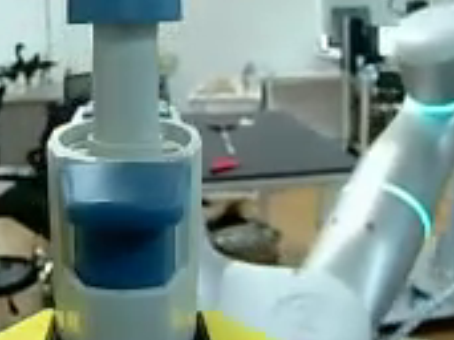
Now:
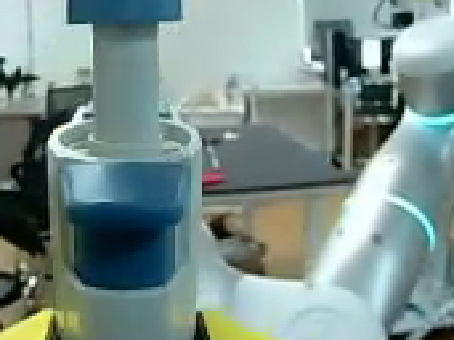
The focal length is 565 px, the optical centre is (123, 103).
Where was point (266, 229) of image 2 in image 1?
[281, 216]
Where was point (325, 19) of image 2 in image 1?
[342, 6]
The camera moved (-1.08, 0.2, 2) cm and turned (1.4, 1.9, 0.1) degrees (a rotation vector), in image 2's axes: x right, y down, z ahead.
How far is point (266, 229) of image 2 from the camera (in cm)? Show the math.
In image 1: (281, 216)
Lens distortion: too large to triangulate
Depth: about 346.6 cm
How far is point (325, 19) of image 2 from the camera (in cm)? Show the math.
In image 1: (342, 6)
Lens distortion: too large to triangulate
Depth: about 526.5 cm
